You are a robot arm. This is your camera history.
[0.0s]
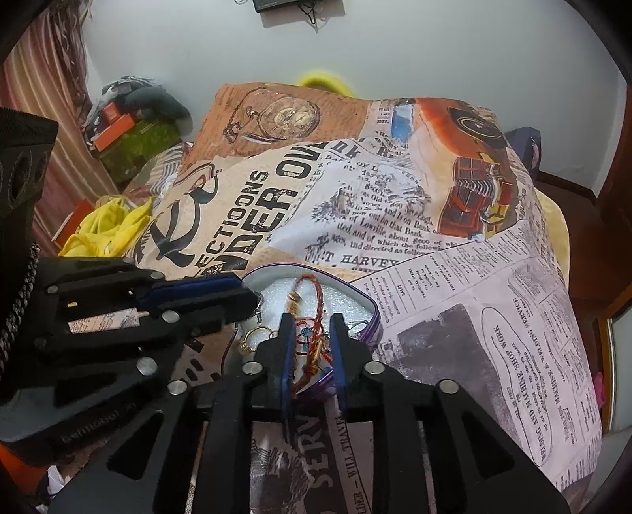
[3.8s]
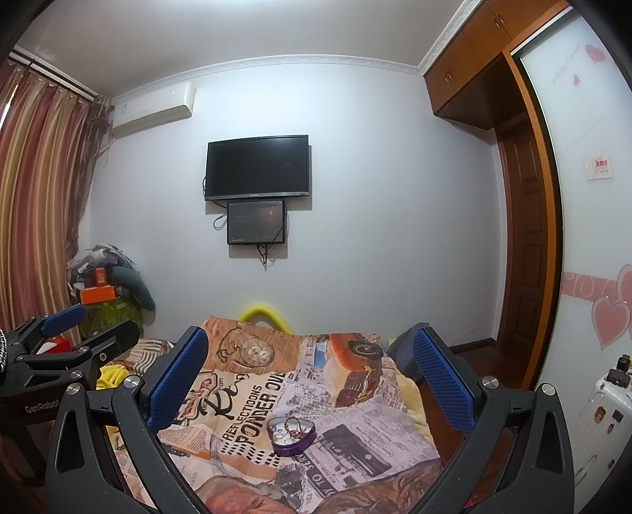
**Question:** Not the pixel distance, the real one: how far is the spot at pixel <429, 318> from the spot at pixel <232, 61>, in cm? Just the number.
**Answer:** 265.2

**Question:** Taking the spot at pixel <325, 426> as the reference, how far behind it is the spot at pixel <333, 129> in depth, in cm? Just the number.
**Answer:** 113.8

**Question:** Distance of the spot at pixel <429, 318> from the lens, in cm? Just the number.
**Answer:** 170.1

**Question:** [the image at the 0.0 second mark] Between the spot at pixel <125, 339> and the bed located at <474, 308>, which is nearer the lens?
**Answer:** spot at pixel <125, 339>

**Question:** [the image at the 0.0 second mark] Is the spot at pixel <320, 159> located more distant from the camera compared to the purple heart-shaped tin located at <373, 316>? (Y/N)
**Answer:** Y

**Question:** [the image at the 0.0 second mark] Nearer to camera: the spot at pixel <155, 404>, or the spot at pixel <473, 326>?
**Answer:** spot at pixel <155, 404>

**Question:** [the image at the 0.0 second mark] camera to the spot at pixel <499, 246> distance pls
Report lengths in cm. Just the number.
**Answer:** 18.2

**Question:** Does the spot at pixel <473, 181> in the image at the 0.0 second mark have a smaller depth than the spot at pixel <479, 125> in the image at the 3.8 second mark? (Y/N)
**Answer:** Y

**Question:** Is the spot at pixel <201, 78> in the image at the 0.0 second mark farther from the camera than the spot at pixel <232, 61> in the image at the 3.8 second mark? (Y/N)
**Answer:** N

